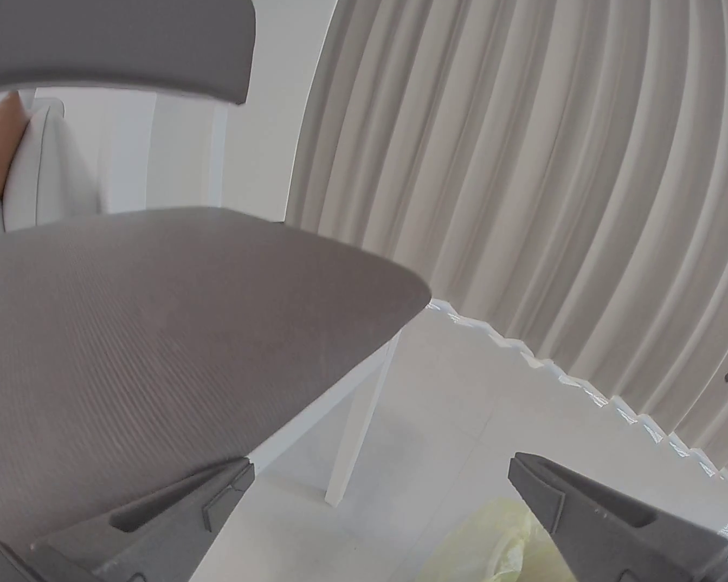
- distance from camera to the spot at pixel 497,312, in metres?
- roughly 1.306 metres
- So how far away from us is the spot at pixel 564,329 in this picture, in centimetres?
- roughly 110.5 centimetres
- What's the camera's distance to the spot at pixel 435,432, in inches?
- roughly 34.1 inches
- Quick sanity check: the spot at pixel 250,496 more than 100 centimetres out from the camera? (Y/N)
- N
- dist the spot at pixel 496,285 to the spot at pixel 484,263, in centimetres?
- roughly 13.7 centimetres
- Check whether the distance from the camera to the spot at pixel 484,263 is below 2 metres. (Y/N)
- Y
